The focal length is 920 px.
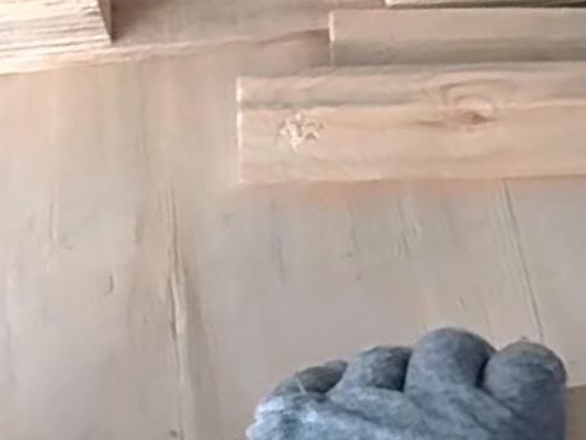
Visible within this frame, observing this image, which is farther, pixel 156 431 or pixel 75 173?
pixel 75 173

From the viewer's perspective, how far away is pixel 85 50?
499 mm

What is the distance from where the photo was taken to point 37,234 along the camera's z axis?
1.539ft

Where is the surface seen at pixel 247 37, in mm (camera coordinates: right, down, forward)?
(-24, -100, 501)

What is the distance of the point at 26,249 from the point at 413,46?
222 mm

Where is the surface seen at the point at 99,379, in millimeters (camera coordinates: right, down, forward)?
(-86, 71, 436)

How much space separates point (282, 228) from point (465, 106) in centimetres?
11.2

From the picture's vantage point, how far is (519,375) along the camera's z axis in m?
0.279

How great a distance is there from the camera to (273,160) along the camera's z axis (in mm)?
463

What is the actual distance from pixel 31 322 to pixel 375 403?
0.733 feet

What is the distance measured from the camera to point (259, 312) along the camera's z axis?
0.447m

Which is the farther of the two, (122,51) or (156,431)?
(122,51)

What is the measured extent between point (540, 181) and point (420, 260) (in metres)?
0.080

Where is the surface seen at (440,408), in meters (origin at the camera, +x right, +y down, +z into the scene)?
(0.044, 0.055, 0.273)

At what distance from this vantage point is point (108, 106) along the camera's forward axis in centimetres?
49.9

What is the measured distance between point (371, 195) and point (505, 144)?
73 mm

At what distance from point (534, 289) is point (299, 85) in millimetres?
156

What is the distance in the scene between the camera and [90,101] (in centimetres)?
50.0

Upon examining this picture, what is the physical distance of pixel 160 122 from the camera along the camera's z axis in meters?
0.495

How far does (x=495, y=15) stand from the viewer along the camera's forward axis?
485mm
